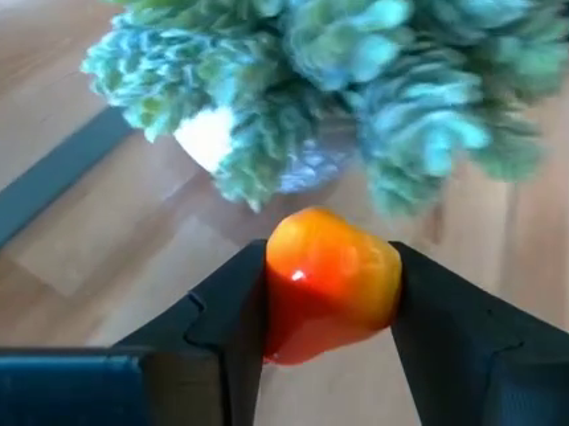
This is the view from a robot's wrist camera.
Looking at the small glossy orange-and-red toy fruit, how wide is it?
Approx. 2.7cm
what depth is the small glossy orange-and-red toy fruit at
Approx. 8.4cm
